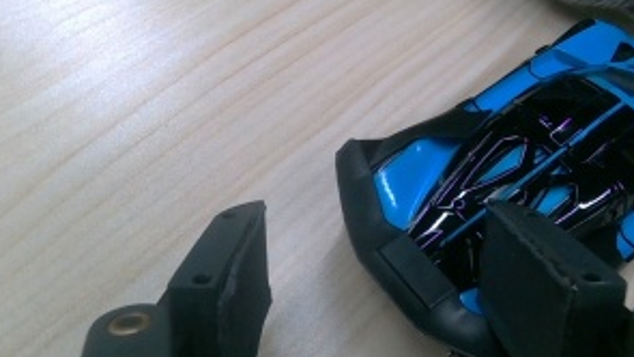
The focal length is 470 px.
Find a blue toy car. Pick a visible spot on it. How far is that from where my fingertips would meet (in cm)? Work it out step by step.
Where the fingertips would meet: pixel (370, 239), depth ~ 11.4 cm
Blue toy car: pixel (598, 138), depth ~ 13.1 cm
Forward = object depth - fingertip depth = 13.1 - 11.4 = 1.7 cm
Right of the fingertips ~ 6.6 cm
Down from the fingertips ~ -2.7 cm
Straight-line distance = sqrt(forward**2 + right**2 + down**2) = sqrt(1.7**2 + 6.6**2 + (-2.7)**2) = 7.3 cm
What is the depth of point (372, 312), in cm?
12.9
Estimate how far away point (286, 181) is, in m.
0.149
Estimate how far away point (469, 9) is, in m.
0.201
